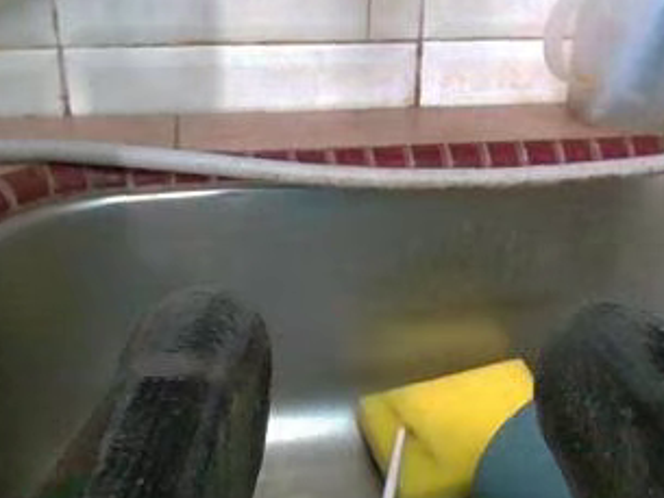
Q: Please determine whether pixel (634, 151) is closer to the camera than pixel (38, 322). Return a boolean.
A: False
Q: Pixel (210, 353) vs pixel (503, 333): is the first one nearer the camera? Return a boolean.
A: True
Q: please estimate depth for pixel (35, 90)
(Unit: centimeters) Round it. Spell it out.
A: Forty-five centimetres.
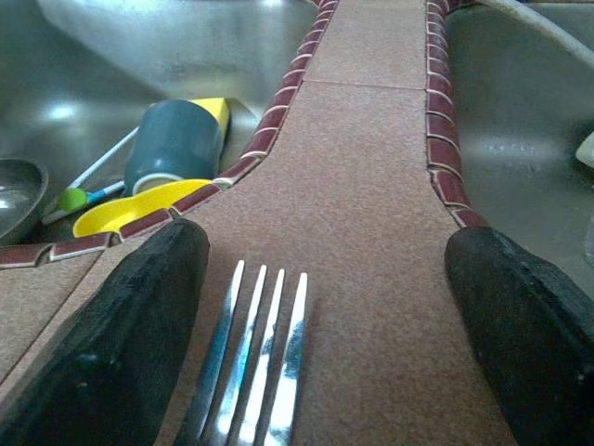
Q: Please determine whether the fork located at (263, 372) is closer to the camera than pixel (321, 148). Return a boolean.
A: True
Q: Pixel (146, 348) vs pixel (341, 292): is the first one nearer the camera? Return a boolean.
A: True
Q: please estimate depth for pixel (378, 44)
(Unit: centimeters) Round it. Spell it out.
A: Twenty-two centimetres.
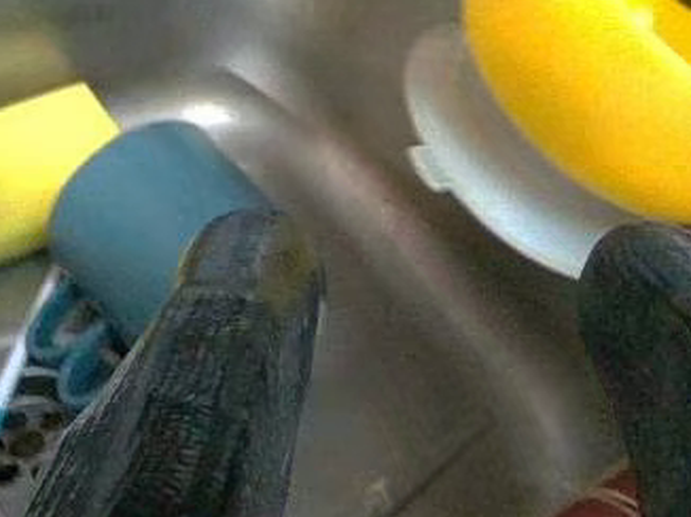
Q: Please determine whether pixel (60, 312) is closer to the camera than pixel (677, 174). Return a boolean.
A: False
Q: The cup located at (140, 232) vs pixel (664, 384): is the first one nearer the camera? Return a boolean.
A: False
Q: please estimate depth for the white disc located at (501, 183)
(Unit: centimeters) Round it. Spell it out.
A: Twenty-three centimetres.
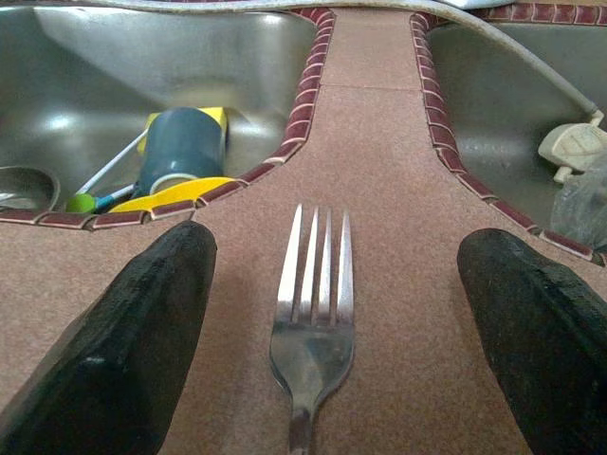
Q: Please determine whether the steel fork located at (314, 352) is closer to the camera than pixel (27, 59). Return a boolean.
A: True
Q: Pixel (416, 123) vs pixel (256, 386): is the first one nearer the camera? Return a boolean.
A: False
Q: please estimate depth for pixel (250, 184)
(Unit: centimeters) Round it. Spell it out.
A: Sixteen centimetres.
